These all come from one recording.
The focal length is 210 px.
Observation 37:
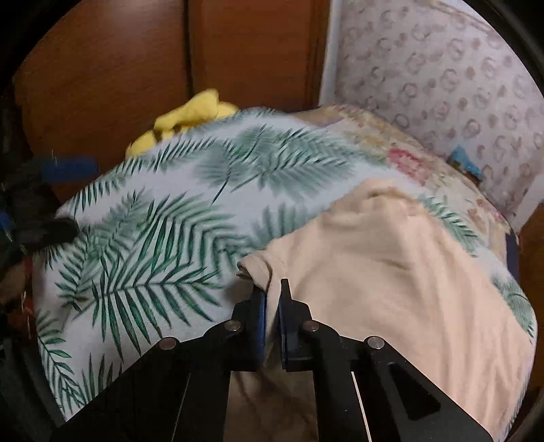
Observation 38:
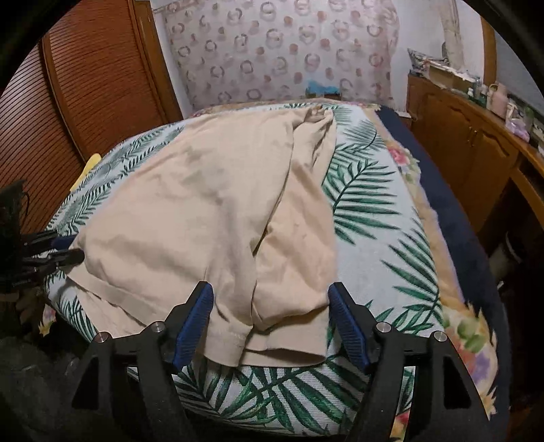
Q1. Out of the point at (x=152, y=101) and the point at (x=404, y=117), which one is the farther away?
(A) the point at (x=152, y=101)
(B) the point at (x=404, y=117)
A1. (B) the point at (x=404, y=117)

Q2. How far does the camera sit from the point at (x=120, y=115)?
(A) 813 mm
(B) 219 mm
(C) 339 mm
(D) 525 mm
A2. (A) 813 mm

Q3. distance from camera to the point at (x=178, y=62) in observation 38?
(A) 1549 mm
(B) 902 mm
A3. (A) 1549 mm

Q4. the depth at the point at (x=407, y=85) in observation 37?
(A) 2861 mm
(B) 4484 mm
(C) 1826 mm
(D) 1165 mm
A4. (D) 1165 mm

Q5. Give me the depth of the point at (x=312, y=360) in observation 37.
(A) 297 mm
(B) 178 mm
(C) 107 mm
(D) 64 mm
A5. (D) 64 mm

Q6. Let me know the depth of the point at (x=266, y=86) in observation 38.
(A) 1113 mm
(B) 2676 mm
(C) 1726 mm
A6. (C) 1726 mm

